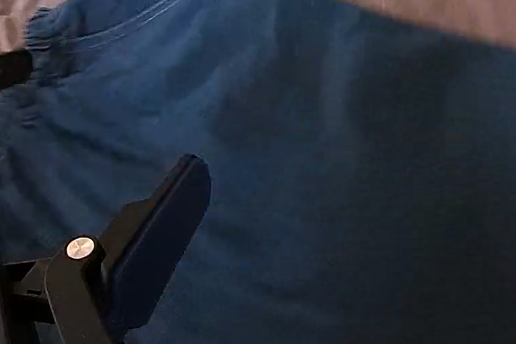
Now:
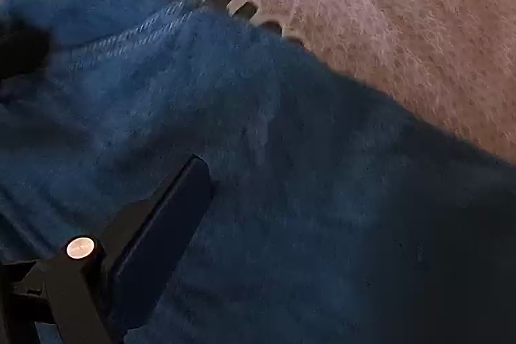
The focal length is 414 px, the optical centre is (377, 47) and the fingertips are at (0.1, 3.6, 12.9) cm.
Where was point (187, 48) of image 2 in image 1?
out of view
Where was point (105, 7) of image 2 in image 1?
out of view
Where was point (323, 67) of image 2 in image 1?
out of view
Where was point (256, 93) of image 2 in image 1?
[264, 10]
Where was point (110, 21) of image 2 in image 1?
out of view
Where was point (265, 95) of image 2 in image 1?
[269, 11]
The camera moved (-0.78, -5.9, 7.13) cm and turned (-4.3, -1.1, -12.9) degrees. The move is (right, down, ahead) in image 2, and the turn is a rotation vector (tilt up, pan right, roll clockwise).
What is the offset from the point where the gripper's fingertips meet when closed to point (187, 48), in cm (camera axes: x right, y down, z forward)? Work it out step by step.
Match in image 1: out of view, so can't triangulate
Depth ≈ 12.3 cm
Right of the camera ≈ -6.1 cm
Down from the camera ≈ 0.1 cm
Offset = (right, down, depth) − fingertips = (-6.1, 0.1, 12.3) − (0.1, 3.6, 12.9) = (-6.2, -3.5, -0.6) cm
Is that point where the fingertips would close? no
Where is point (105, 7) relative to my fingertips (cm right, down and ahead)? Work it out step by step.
Match in image 1: out of view, so can't triangulate
Depth ≈ 12.4 cm
Right of the camera ≈ -9.7 cm
Down from the camera ≈ -1.4 cm
Offset = (right, down, depth) − fingertips = (-9.7, -1.4, 12.4) − (0.1, 3.6, 12.9) = (-9.8, -5.0, -0.5) cm
Is that point where the fingertips would close? no
